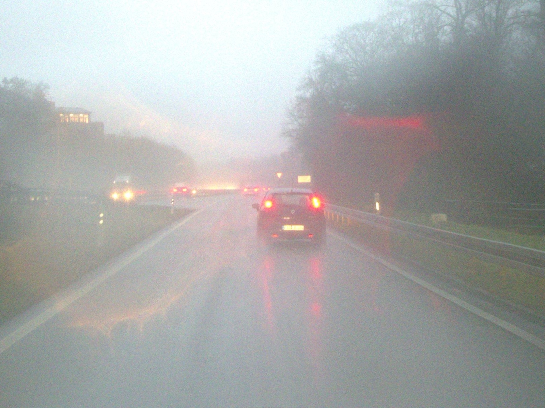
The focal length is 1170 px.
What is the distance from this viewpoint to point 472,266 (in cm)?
1982

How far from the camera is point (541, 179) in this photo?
39.4 meters

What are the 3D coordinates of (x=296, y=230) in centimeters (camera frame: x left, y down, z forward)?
(-57, 61, 2742)

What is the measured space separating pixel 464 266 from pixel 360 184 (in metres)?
9.93

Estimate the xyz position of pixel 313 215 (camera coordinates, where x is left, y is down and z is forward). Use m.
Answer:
(-0.97, 0.27, 27.41)

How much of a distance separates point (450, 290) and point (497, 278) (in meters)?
0.76

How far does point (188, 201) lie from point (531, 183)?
21.0m

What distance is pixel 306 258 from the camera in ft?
89.7

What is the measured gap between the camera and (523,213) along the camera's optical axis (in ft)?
132

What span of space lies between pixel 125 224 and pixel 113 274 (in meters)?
7.75

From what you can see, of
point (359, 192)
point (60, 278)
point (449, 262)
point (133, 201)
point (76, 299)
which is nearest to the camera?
point (76, 299)

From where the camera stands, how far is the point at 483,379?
9.02 metres

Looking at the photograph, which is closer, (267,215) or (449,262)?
(449,262)

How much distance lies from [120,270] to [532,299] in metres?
8.18

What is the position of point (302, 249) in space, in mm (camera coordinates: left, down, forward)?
(-712, 1051, 27402)

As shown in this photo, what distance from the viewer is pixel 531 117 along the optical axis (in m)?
41.0

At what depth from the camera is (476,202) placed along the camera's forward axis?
43336 millimetres

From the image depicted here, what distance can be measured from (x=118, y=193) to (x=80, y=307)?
13085 millimetres

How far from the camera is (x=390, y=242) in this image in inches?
1186

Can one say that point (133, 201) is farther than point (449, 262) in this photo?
Yes

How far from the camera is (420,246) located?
26021mm

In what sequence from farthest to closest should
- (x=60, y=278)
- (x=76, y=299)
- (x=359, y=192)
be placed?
(x=359, y=192) > (x=60, y=278) > (x=76, y=299)

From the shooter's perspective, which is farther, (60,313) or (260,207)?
(260,207)
